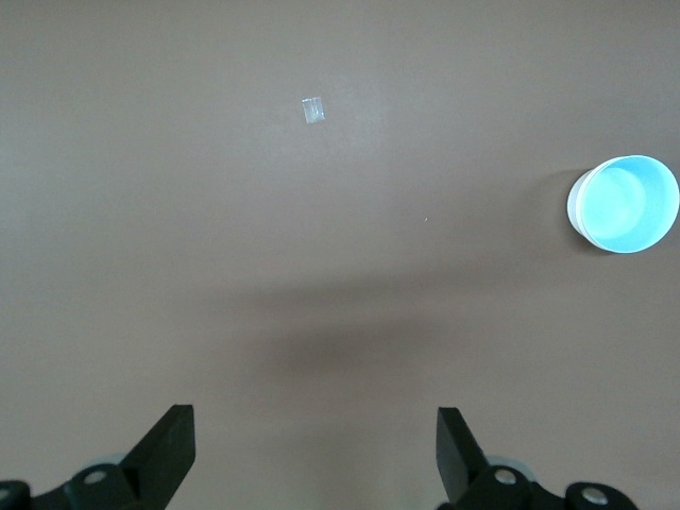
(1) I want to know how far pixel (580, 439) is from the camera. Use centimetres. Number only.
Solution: 61.2
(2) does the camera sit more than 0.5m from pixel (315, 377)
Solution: Yep
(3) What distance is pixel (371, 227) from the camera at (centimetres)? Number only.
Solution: 55.8
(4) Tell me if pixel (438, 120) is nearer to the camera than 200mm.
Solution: Nope
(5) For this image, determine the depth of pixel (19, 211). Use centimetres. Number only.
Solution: 55.6
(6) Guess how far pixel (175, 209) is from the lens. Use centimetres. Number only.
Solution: 55.4
